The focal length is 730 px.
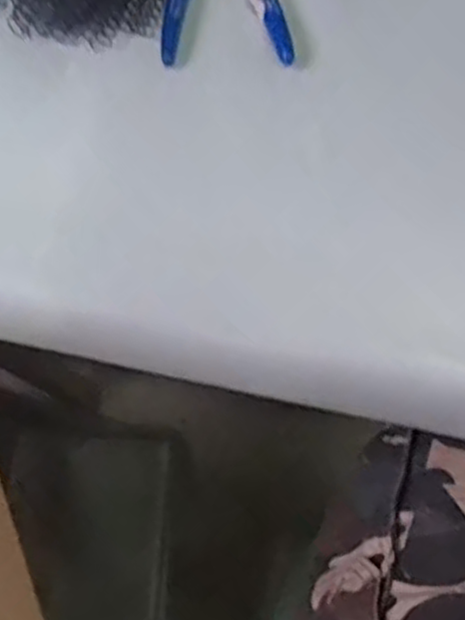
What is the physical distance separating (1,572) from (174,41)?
36.2 cm

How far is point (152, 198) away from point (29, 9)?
0.130m

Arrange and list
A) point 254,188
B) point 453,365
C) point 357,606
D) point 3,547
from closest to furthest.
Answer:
point 453,365 < point 254,188 < point 357,606 < point 3,547

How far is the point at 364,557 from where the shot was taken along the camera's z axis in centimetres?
45.0

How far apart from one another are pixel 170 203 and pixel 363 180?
0.335ft

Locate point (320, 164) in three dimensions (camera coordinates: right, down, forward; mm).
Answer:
(47, -77, 393)

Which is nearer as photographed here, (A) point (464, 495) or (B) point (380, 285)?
(B) point (380, 285)

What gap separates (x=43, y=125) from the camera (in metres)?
0.395

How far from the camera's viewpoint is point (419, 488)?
462mm

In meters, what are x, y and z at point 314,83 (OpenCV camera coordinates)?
(0.045, -0.122, 0.405)

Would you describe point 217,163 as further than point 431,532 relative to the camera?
No

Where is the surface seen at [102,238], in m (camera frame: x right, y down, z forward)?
(-0.067, -0.037, 0.381)

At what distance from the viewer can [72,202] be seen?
383mm

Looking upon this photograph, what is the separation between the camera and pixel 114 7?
41.2cm

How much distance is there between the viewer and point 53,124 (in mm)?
395

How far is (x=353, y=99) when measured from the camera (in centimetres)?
40.5

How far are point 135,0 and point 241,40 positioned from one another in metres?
0.065

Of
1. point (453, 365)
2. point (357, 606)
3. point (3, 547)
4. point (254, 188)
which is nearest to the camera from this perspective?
point (453, 365)

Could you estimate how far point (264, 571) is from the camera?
91.9 cm

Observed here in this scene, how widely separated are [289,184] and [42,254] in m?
0.133

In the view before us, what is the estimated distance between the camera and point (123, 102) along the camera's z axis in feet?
1.303

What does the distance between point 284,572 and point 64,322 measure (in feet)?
2.098

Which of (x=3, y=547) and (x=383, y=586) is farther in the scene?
(x=3, y=547)
